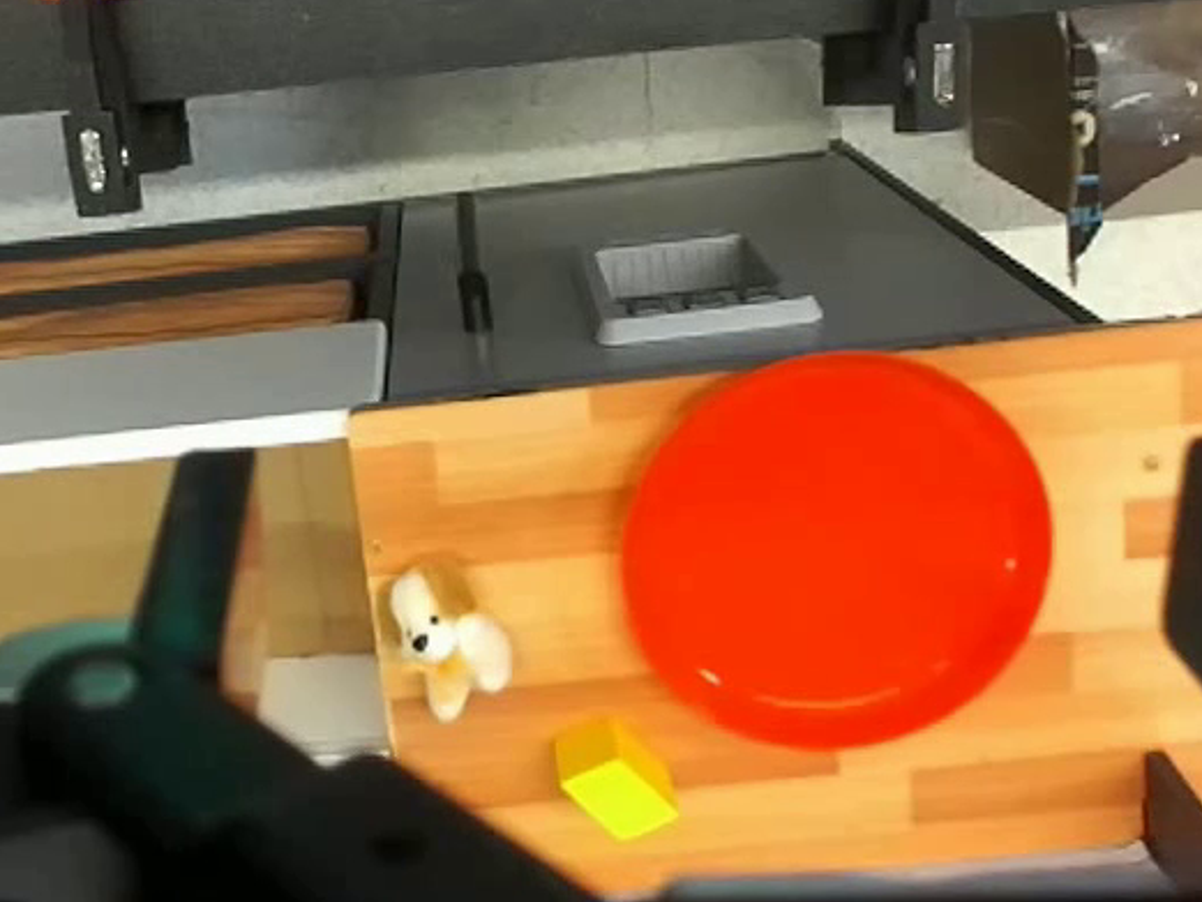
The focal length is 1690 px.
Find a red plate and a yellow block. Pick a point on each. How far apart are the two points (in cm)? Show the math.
Red plate: at (843, 517), depth ≈ 71.6 cm
Yellow block: at (617, 783), depth ≈ 71.8 cm
Difference in the image plane ≈ 14.8 cm
Depth difference = 71.8 − 71.6 = 0.2 cm
Total distance = √(difference in the image plane² + depth difference²) = √(14.8² + 0.2²) = 14.8 cm
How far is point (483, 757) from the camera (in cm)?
76.1
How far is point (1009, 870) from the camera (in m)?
0.76
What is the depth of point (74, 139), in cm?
60.2
